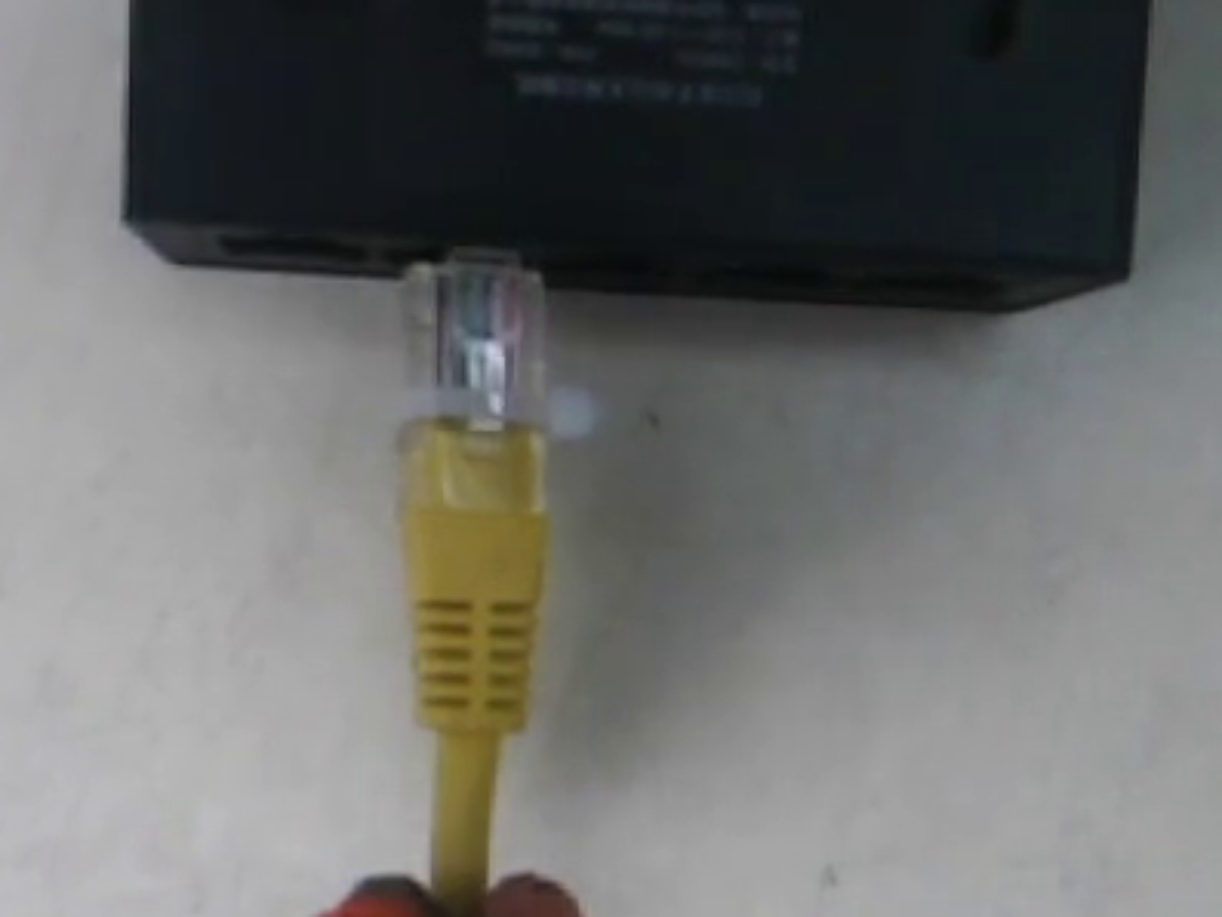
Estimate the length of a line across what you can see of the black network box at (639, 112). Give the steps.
Actual size ≈ 7.9 cm
Edge pixels: (130, 112), (1140, 112)
Apparent size = 1140 - 130 = 1010 px
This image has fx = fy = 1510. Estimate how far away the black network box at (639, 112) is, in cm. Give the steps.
Depth = focal length · actual size / apparent size = 1510 · 7.9 / 1010 = 11.8 cm
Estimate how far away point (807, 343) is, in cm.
14.5
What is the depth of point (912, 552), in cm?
14.7
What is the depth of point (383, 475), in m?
0.145
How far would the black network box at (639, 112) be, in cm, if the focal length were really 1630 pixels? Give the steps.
Depth = focal length · actual size / apparent size = 1630 · 7.9 / 1010 = 12.7 cm
